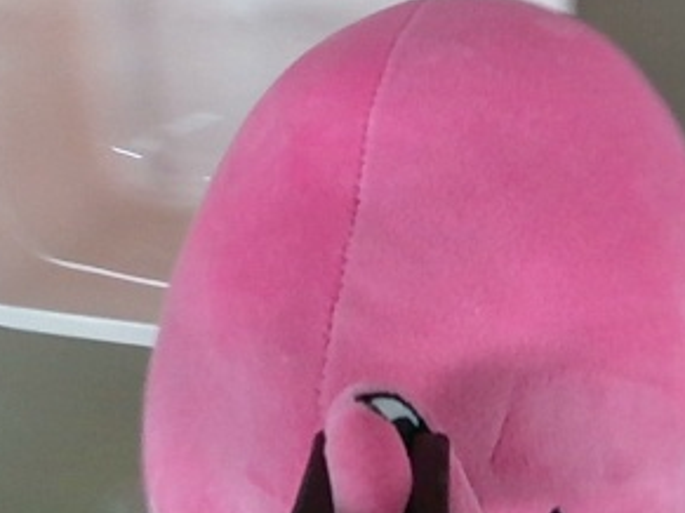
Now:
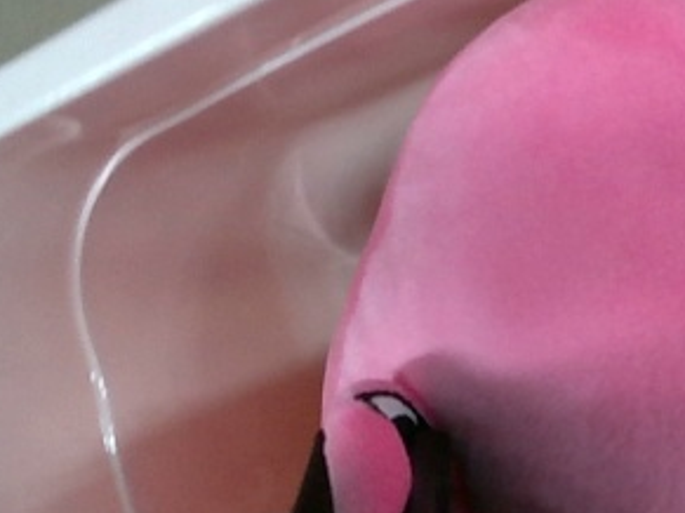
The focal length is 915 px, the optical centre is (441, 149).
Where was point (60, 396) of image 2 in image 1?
out of view
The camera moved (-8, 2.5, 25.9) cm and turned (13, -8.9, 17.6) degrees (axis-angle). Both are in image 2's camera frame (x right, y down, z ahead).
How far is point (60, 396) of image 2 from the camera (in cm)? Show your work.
Same point in image 1: out of view, so can't triangulate
Depth ≈ 22.1 cm
